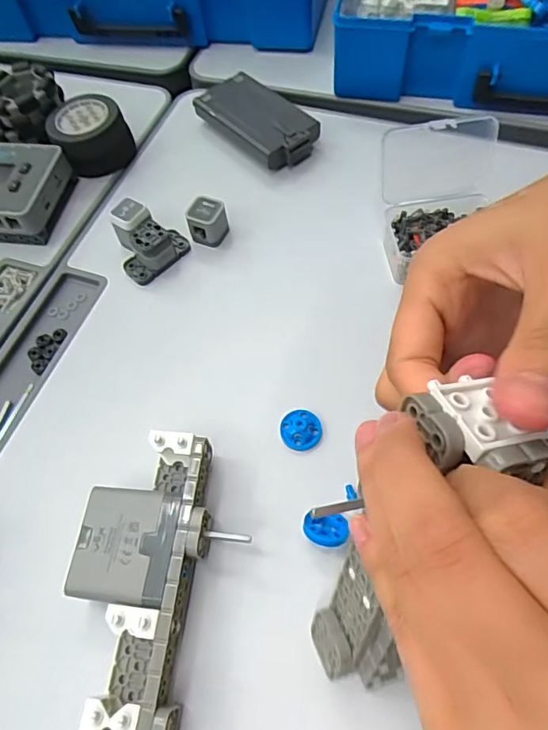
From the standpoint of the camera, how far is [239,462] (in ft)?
1.013

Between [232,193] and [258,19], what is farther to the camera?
[258,19]

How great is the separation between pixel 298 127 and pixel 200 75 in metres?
0.150

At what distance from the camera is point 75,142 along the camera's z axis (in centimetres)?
41.1

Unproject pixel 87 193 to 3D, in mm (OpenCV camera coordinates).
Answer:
(-155, -143, 429)

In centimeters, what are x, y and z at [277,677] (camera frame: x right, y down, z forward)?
(0.2, 15.4, 25.4)

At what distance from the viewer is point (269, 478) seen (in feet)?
0.992

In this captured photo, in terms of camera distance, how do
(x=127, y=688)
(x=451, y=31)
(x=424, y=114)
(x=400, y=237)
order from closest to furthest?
1. (x=127, y=688)
2. (x=400, y=237)
3. (x=451, y=31)
4. (x=424, y=114)

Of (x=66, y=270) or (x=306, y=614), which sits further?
(x=66, y=270)

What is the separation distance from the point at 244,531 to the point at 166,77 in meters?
0.440

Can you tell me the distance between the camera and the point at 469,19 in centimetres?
38.9

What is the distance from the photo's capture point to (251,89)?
43.6 centimetres

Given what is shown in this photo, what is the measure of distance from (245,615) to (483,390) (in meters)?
0.180

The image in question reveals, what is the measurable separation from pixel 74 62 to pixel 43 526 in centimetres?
47.2

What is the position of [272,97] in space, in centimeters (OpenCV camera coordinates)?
(-0.2, -22.4, 43.2)

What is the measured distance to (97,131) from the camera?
1.362 feet

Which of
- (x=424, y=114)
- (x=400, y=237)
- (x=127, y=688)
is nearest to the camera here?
(x=127, y=688)

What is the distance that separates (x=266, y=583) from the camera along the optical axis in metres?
0.275

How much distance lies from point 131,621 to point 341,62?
0.442m

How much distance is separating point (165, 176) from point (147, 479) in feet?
0.830

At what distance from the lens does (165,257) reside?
0.373 meters

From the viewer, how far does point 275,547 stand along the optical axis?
0.284m

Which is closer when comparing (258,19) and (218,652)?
(218,652)
